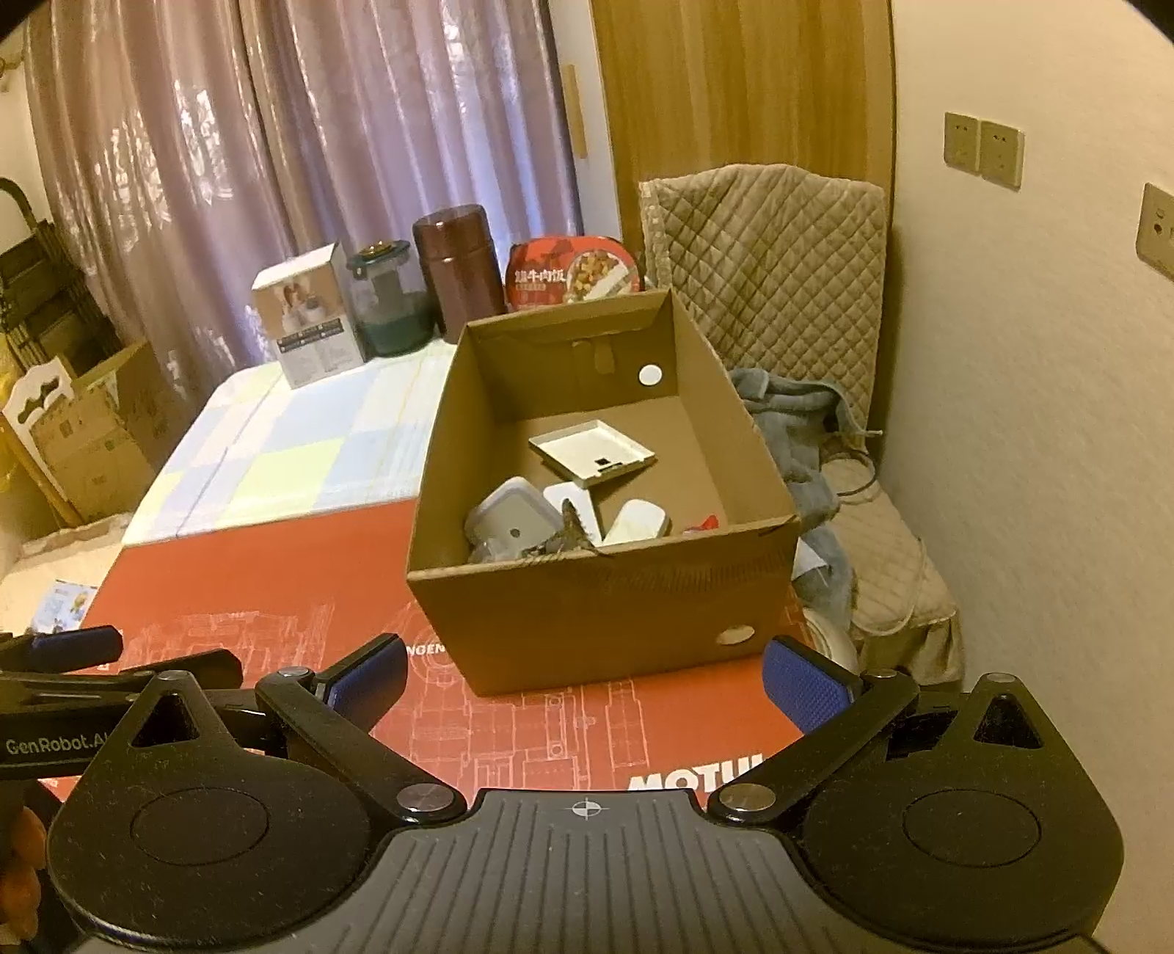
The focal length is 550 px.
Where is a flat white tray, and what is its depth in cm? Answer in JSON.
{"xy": [591, 452], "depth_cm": 53.6}
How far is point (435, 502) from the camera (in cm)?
36.1
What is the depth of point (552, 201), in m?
1.48
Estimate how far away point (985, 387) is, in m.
0.67
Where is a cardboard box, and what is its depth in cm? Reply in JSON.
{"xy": [588, 588], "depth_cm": 29.6}
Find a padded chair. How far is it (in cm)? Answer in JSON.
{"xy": [778, 265], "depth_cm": 78.2}
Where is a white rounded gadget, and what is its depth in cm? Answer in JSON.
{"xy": [637, 522], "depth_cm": 44.9}
